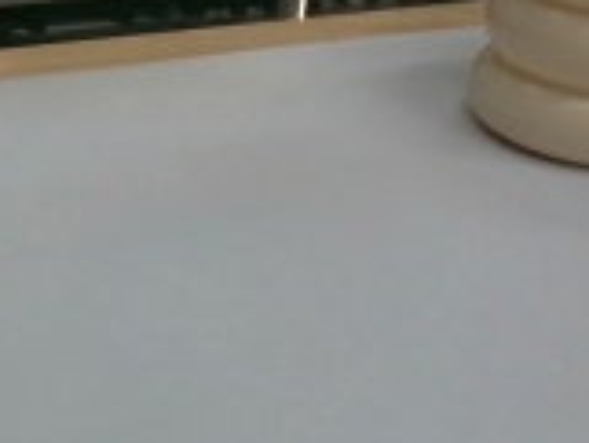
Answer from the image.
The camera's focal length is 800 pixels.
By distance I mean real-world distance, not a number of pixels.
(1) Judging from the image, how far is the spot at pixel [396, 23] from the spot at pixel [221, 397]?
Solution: 16.6 inches.
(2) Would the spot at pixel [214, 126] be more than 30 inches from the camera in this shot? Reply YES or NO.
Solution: NO.
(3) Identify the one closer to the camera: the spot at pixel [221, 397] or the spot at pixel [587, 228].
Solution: The spot at pixel [221, 397].
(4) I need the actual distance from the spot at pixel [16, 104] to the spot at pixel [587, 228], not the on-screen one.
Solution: 10.1 inches.
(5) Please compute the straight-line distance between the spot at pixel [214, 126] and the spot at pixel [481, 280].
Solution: 5.8 inches.
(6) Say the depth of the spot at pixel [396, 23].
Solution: 23.4 inches.
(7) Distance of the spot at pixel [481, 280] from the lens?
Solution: 11.6 inches.
